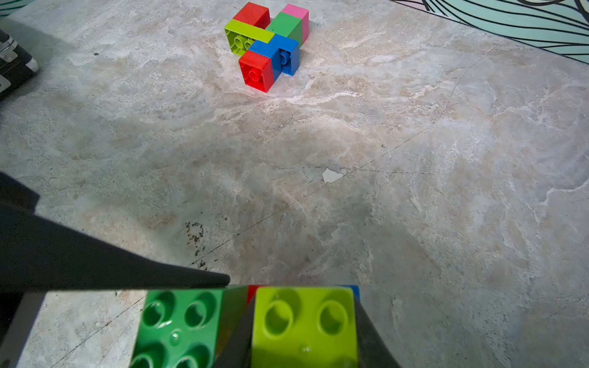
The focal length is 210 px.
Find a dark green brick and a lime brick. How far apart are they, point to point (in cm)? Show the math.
Dark green brick: at (178, 321), depth ≈ 7.6 cm
Lime brick: at (304, 321), depth ≈ 6.1 cm
Gap across the image ≈ 4.7 cm
Depth gap = 7.6 - 6.1 = 1.5 cm
Distance = sqrt(gap across the image^2 + depth gap^2) = sqrt(4.7^2 + 1.5^2) = 4.9 cm
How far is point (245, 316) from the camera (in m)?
0.08
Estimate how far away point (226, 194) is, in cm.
20.7
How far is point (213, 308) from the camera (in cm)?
7.7
